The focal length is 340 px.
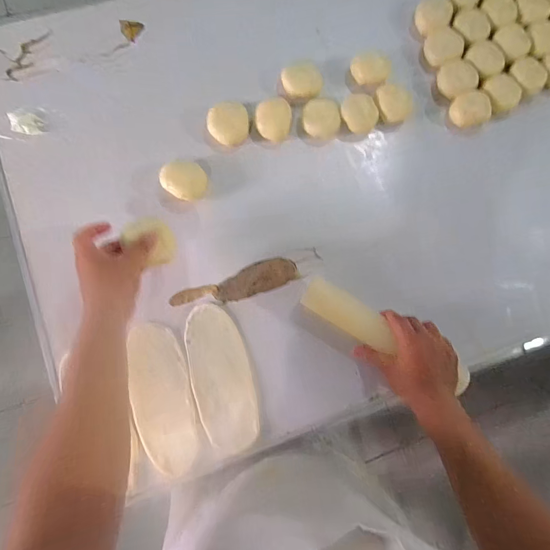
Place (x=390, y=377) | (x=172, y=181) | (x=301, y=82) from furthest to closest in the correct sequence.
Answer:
(x=301, y=82)
(x=172, y=181)
(x=390, y=377)

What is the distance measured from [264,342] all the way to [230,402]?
9.9cm

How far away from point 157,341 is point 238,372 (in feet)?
0.425

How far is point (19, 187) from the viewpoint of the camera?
520 mm

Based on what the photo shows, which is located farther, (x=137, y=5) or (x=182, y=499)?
(x=137, y=5)

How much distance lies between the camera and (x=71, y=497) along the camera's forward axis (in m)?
0.308

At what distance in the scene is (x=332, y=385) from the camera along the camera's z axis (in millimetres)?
502

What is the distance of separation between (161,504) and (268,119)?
0.607m

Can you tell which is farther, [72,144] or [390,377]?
[72,144]

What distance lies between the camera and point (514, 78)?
0.606 m

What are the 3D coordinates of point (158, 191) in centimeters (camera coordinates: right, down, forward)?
(-18.3, -13.2, 53.6)

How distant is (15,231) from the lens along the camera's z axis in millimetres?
520

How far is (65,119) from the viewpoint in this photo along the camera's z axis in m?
0.566

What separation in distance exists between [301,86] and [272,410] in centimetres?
53.4

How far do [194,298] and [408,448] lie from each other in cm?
36.4

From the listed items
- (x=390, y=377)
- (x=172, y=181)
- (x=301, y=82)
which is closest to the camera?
(x=390, y=377)

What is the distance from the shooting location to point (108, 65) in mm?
590

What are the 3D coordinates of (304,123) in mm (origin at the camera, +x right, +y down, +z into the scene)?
(49, -253, 570)

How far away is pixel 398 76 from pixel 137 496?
2.602 feet

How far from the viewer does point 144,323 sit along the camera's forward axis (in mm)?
512

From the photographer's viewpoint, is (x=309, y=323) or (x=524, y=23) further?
(x=524, y=23)

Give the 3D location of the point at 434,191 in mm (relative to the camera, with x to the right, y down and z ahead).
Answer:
(289, -152, 615)

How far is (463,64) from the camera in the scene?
1.967ft
